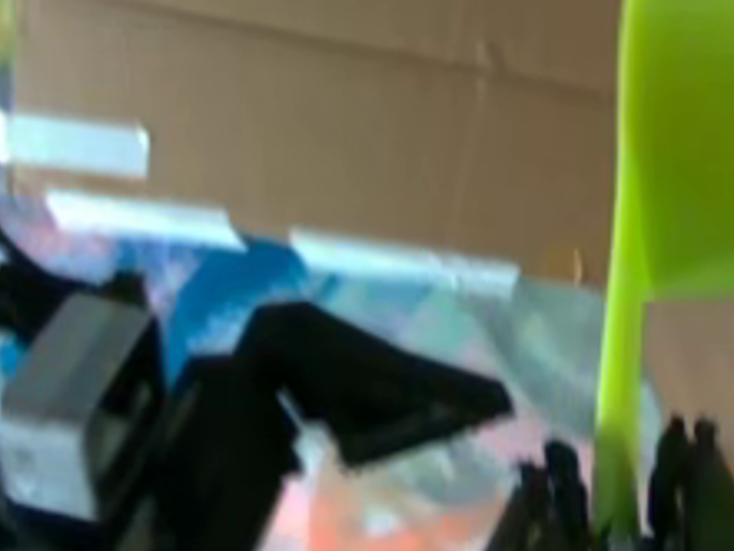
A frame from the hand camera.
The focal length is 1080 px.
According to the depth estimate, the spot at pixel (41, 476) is 30 centimetres from the camera.
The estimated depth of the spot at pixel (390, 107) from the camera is 105 centimetres.
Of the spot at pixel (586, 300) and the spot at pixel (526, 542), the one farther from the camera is the spot at pixel (586, 300).
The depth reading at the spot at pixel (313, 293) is 115 centimetres.
